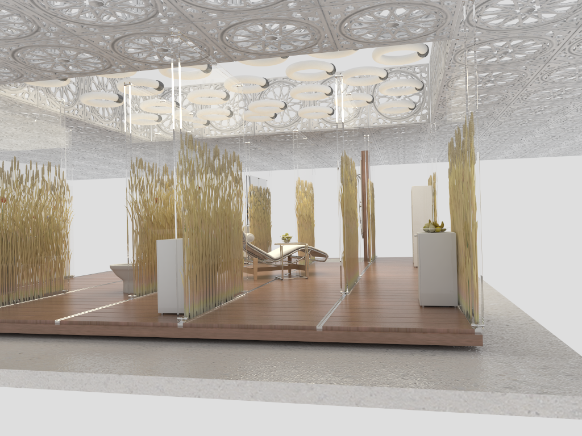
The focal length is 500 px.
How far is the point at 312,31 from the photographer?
5.09 metres

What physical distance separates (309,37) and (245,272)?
286 cm

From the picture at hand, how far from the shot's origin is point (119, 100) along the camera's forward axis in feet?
27.9

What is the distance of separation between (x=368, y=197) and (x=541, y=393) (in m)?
7.29

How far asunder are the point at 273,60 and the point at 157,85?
209 cm

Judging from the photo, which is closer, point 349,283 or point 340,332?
point 340,332

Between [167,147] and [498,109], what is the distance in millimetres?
5870

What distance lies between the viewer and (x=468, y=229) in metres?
3.98

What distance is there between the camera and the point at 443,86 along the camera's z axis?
7326 millimetres

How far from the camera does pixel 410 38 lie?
536 cm

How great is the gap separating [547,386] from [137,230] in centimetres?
468

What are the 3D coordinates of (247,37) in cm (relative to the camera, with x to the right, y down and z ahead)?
(-45, -189, 527)

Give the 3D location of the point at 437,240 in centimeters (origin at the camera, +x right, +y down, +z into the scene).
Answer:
(144, 22, 493)

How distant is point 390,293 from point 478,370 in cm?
258

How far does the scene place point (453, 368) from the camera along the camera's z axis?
3.46 m

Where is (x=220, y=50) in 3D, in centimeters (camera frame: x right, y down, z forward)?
(-78, -186, 559)

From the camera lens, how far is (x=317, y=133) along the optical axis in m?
11.0

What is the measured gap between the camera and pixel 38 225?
20.5ft

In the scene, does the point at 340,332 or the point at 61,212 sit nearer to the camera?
the point at 340,332

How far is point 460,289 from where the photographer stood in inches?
185

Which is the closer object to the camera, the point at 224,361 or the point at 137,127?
the point at 224,361

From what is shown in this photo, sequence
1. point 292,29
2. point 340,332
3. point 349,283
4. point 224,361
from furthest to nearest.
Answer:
point 349,283 > point 292,29 > point 340,332 > point 224,361

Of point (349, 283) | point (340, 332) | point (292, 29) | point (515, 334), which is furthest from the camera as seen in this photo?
point (349, 283)
